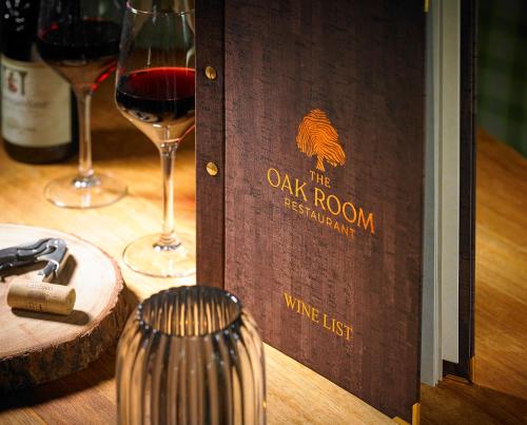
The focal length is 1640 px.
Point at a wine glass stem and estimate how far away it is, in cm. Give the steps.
Location: (168, 194)
Opposite edges: (168, 143), (169, 246)
Apparent span = √((169 - 168)² + (246 - 143)²) = 103 px
Actual span ≈ 7.9 cm
Depth = focal length · actual span / apparent span = 1640 · 7.9 / 103 = 125.8 cm
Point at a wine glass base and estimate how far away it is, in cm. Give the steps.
Location: (84, 191)
Opposite edges: (44, 193), (127, 189)
Apparent span = √((127 - 44)² + (193 - 189)²) = 83 px
Actual span ≈ 7.0 cm
Depth = focal length · actual span / apparent span = 1640 · 7.0 / 83 = 138.3 cm
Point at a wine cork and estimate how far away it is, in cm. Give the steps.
Location: (40, 296)
Opposite edges: (7, 291), (74, 302)
Apparent span = √((74 - 7)² + (302 - 291)²) = 68 px
Actual span ≈ 4.7 cm
Depth = focal length · actual span / apparent span = 1640 · 4.7 / 68 = 113.4 cm
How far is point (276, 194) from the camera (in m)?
1.124
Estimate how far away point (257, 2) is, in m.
1.081
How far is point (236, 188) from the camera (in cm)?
115.0
